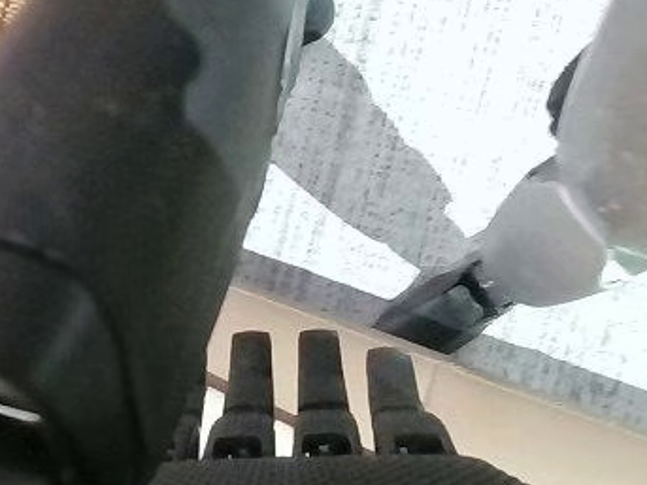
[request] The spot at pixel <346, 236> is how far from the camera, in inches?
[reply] 22.9
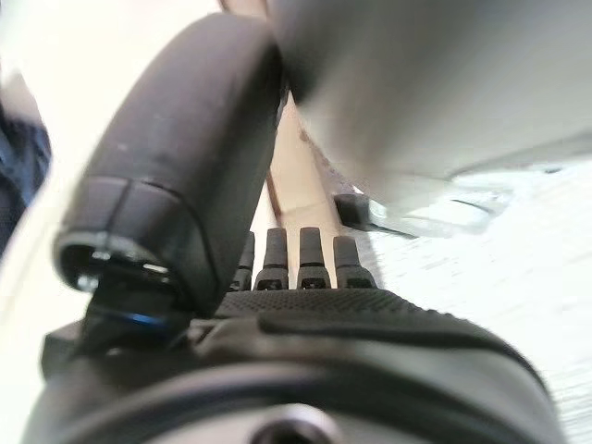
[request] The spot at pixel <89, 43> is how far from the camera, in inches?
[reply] 13.3
